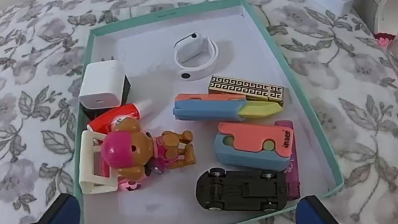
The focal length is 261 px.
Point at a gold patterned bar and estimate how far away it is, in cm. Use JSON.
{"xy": [247, 88], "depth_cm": 26.6}
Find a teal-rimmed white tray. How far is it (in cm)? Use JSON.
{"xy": [317, 135], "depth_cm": 22.4}
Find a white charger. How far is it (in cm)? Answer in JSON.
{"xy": [102, 90], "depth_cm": 24.0}
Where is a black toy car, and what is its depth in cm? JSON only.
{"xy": [242, 189], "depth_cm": 20.0}
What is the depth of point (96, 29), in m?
0.35
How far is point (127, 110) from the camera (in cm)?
25.6
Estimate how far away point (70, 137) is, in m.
0.28
